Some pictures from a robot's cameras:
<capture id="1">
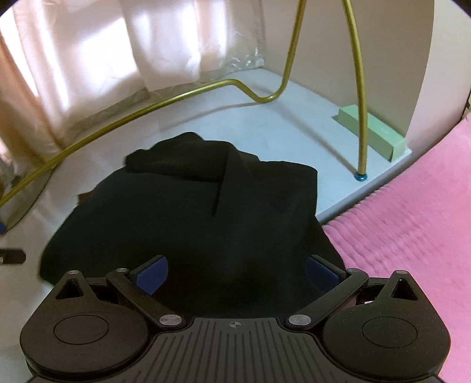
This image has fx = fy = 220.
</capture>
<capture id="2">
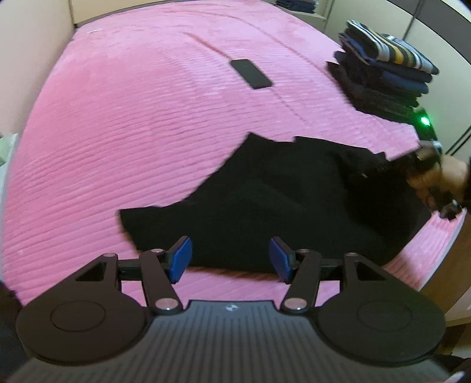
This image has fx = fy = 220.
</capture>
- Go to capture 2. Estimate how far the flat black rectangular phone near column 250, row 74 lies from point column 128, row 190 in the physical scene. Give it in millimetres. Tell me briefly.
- Roughly 487 mm.
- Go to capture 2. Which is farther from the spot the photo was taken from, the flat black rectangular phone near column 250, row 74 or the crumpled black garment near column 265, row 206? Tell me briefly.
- Probably the flat black rectangular phone.
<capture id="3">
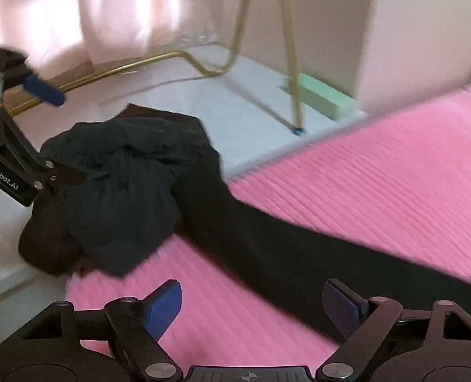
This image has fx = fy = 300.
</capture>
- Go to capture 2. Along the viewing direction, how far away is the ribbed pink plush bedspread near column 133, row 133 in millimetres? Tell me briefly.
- About 435 mm from the camera.
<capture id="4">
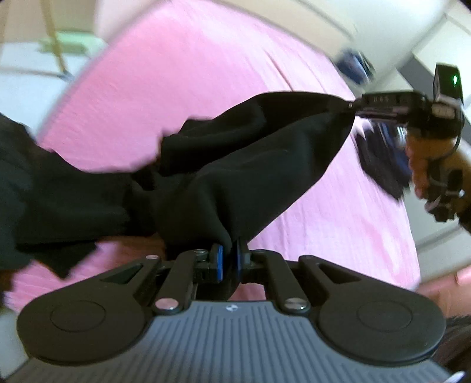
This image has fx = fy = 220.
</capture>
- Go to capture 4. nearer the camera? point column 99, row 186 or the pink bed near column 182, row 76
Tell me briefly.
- The closer one is point column 99, row 186.
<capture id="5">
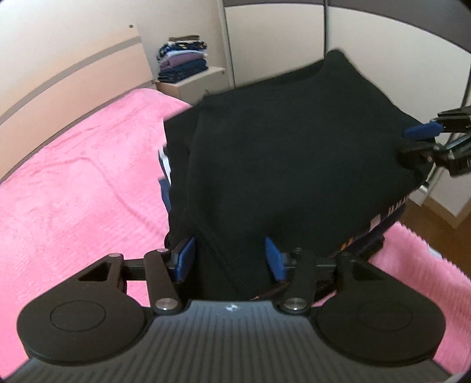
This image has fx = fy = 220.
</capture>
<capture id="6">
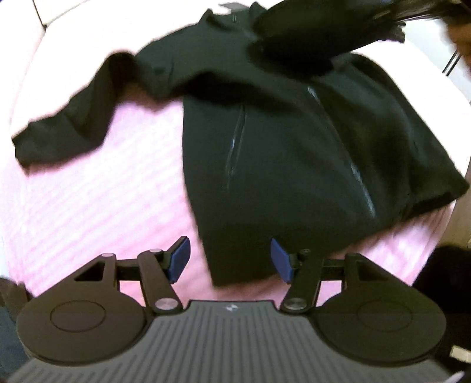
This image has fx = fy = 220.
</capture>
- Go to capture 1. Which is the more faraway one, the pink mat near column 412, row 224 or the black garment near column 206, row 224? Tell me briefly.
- It would be the pink mat.
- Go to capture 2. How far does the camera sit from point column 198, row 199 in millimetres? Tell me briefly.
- About 376 mm from the camera.
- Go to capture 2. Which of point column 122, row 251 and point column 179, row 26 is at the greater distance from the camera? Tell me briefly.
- Point column 179, row 26 is the farther one.
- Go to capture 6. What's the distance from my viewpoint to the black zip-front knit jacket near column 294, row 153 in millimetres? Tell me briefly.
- The camera is 276 mm from the black zip-front knit jacket near column 294, row 153.
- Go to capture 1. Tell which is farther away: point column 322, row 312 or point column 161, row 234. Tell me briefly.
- Point column 161, row 234 is deeper.
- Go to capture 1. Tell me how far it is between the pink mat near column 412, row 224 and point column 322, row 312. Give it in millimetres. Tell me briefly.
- Somewhere around 386 mm.
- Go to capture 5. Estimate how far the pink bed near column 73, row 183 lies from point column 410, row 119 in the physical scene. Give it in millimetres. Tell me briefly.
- ~974 mm
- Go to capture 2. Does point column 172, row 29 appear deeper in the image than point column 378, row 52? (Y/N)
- Y
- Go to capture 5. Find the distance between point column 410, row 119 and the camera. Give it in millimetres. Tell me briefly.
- Depth: 191 mm.
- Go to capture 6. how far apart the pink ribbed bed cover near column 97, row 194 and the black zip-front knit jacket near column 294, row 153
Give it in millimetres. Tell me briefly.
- The distance is about 269 mm.
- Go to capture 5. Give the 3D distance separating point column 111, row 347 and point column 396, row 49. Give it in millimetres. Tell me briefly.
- About 1334 mm apart.
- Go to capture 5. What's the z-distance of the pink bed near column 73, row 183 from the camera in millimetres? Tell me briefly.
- Around 679 mm.
